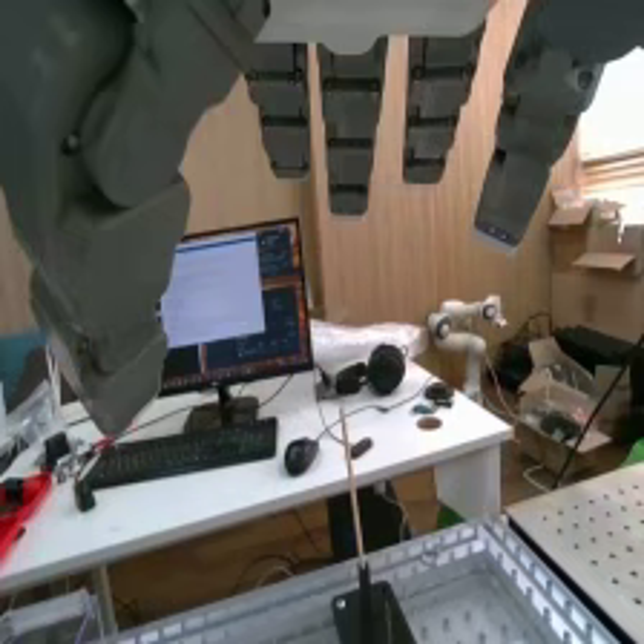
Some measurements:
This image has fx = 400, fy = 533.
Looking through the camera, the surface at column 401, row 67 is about 2.685 metres away.
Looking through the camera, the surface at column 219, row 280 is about 1.057 metres away.
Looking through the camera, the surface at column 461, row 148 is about 2.859 metres away.
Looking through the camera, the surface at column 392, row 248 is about 2.727 metres away.
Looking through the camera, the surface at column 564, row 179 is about 3.099 metres away.
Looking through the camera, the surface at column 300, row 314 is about 1.077 metres away.
